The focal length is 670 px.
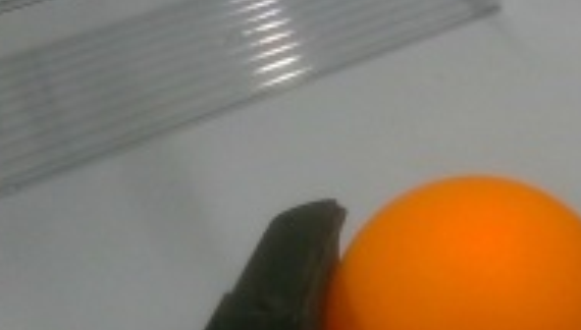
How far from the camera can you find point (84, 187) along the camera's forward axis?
0.276 metres

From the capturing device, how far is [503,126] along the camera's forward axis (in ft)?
0.876

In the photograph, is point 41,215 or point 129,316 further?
point 41,215

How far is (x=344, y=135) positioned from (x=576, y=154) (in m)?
0.094

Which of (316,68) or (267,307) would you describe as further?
(316,68)

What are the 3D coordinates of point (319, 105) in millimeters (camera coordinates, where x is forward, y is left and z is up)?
(291, -14, 25)

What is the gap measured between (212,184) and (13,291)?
77 mm

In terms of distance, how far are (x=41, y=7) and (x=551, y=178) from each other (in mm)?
190

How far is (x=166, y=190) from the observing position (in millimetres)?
268

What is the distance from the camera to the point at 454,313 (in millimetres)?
69

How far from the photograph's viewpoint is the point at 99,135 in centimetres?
29.3

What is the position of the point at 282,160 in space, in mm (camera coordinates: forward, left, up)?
(272, 2, 2)

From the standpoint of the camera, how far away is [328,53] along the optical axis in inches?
12.07

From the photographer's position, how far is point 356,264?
82mm

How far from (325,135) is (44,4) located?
0.360 ft

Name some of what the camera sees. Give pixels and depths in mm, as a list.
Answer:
- orange ball (478, 319): 68 mm

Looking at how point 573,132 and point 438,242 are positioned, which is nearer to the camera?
point 438,242

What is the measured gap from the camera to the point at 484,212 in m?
0.074
